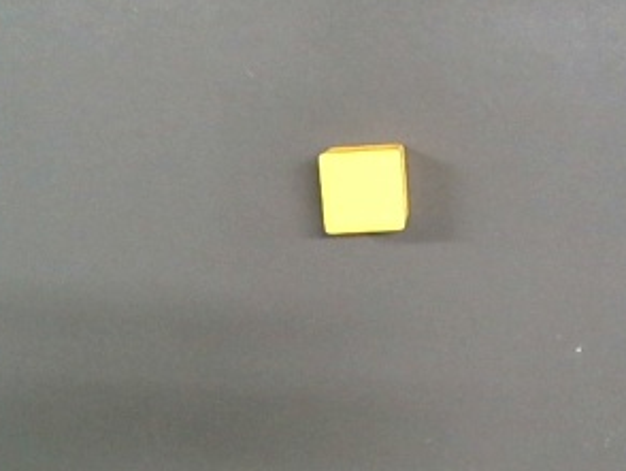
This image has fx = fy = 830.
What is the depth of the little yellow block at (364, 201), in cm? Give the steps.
Physical span ≈ 5.2 cm
Endpoints: (361, 145), (366, 233)
Span in pixels = √((366 − 361)² + (233 − 145)²) = 88 px
Distance = focal length × physical span ÷ span in pixels = 830 × 5.2 ÷ 88 = 49.0 cm
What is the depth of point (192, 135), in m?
0.546
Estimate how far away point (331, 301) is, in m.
0.566
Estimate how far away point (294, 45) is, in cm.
53.5
